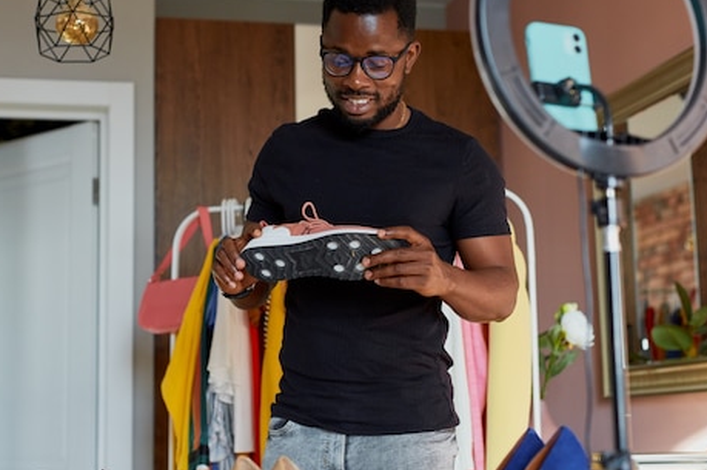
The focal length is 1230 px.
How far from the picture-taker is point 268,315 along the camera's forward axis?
3.13m

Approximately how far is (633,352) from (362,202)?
2093 millimetres

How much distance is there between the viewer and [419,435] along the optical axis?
1.59 metres

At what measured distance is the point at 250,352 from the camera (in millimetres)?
3256

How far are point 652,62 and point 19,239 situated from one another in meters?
2.60

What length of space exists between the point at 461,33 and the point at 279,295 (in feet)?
6.71

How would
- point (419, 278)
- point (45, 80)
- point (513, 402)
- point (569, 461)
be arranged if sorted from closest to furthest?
point (569, 461) → point (419, 278) → point (513, 402) → point (45, 80)

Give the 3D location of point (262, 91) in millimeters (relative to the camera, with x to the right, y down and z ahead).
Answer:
(-336, -529, 4537)

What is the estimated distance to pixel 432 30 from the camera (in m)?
4.88

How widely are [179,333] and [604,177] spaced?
8.32ft

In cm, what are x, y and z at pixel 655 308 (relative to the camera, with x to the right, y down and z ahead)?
(84, 20, 346)

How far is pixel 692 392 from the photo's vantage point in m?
3.27

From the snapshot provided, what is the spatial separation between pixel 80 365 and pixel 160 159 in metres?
0.82

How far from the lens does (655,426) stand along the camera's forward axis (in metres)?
3.51

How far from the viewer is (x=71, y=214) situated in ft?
14.9

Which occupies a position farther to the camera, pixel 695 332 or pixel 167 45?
pixel 167 45

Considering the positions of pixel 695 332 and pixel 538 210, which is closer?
pixel 695 332

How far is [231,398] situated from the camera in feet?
10.7

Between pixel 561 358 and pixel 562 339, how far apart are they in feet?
0.42

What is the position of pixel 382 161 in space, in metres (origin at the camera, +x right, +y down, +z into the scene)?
(0.04, -0.10, 1.70)

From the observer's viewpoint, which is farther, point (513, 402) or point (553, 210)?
point (553, 210)

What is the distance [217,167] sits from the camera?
4454 mm

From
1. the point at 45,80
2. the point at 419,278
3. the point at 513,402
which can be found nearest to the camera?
the point at 419,278
